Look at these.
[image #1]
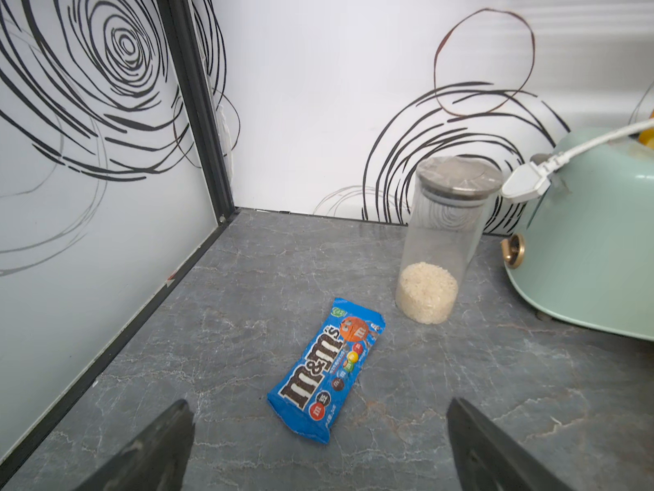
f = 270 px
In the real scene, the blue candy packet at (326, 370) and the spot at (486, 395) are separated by 14.3cm, point to point.
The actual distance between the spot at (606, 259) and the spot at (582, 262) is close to 1.6cm.
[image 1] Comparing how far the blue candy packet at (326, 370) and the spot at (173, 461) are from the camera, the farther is the blue candy packet at (326, 370).
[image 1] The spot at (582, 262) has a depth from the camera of 25.6cm.
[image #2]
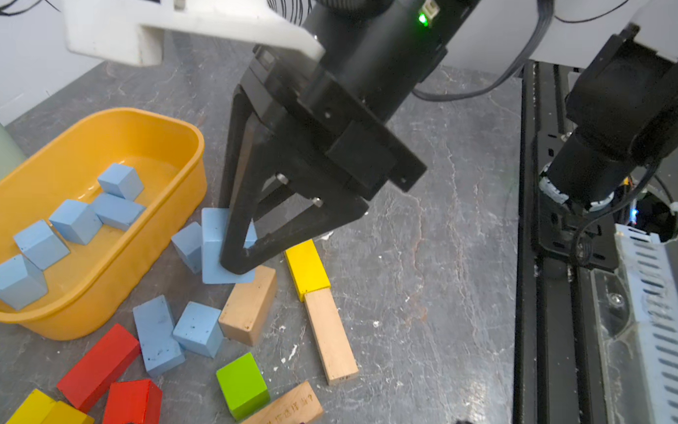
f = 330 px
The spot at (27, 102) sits 50.0cm from the camera.
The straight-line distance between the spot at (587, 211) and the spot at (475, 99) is 23.5cm.
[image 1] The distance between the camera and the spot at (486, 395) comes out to 24.6cm.
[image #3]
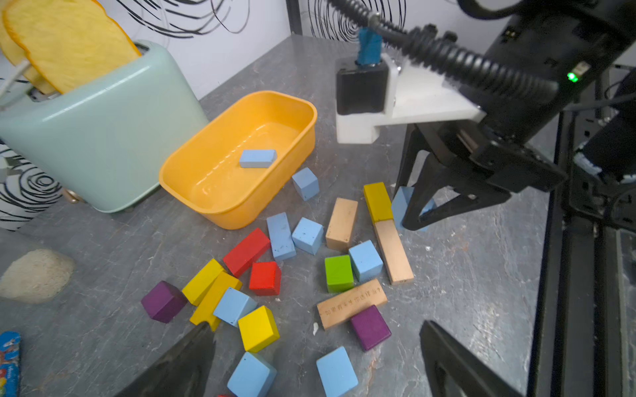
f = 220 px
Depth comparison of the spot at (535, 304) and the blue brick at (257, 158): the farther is the blue brick at (257, 158).
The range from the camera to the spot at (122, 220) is 36.7cm.
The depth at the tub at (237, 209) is 28.4cm.
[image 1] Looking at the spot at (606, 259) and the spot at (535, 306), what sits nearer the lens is the spot at (606, 259).
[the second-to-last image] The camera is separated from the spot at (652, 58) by 30.5cm.
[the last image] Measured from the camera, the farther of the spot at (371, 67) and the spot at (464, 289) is the spot at (464, 289).
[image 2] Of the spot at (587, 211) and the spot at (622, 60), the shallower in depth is the spot at (622, 60).
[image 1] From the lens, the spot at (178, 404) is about 8.5cm away.
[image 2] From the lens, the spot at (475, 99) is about 55.3cm away.
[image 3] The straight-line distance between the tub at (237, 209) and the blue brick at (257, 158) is 12.9cm.
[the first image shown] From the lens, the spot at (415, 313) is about 29.9cm away.
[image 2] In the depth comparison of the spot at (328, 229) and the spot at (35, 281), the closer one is the spot at (328, 229).
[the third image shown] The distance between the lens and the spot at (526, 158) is 12.6cm.
